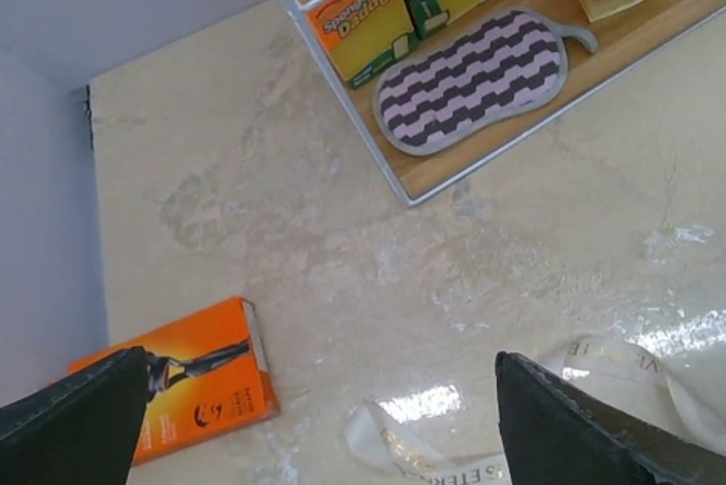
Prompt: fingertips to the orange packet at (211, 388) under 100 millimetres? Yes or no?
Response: No

